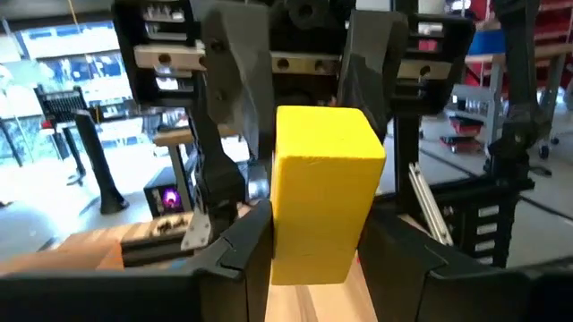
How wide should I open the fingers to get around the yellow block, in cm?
3 cm.
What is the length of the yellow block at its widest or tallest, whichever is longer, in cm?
6 cm.
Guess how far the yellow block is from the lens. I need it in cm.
8 cm.
